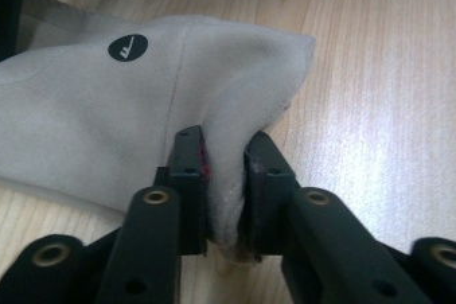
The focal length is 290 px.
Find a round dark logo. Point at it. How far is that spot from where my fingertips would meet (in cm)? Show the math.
Where the fingertips would meet: pixel (217, 162), depth ≈ 11.4 cm
Round dark logo: pixel (128, 47), depth ≈ 12.7 cm
Forward = object depth − fingertip depth = 12.7 − 11.4 = 1.3 cm
Right of the fingertips ≈ -3.8 cm
Down from the fingertips ≈ -4.9 cm
Distance = √(forward² + right² + down²) = √(1.3² + (-3.8)² + (-4.9)²) = 6.3 cm
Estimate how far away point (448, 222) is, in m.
0.10
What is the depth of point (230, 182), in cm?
8.8
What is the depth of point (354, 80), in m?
0.12
